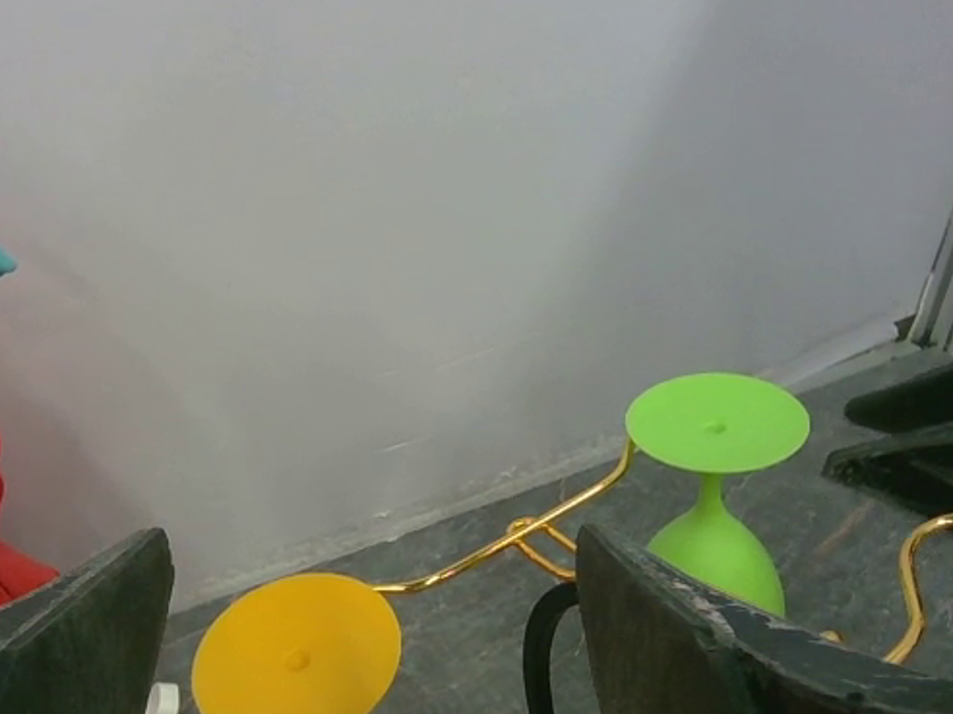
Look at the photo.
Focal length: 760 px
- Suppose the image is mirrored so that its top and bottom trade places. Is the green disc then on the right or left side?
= right
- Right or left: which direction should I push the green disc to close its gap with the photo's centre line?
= left
